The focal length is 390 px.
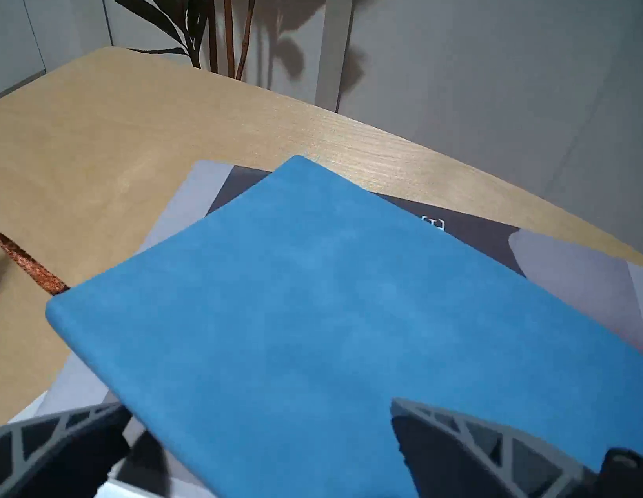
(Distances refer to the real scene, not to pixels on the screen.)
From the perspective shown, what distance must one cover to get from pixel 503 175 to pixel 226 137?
1.242 metres

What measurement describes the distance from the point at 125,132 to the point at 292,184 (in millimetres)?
234

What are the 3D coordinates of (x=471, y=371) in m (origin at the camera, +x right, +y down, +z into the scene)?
(0.052, 0.041, 0.130)

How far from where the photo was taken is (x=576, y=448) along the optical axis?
4.54 inches

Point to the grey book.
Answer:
(469, 235)

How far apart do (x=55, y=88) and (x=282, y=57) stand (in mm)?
1004

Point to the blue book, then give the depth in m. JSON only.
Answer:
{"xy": [334, 344], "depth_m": 0.127}

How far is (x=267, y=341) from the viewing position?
0.403ft

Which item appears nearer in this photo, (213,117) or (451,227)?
(451,227)

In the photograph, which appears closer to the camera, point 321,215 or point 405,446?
point 405,446

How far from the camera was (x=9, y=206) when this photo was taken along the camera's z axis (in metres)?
0.257

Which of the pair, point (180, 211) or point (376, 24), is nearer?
point (180, 211)

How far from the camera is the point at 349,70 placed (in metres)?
1.400

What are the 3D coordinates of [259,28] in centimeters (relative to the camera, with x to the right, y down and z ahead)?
(-18.7, -72.1, 123.3)

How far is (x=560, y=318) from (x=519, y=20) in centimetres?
121.0

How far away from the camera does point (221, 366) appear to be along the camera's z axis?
0.112 meters

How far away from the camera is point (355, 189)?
18.9 centimetres

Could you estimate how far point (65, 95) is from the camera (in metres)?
0.375

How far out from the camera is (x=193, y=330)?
0.119 m

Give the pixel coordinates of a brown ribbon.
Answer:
[18, 251]
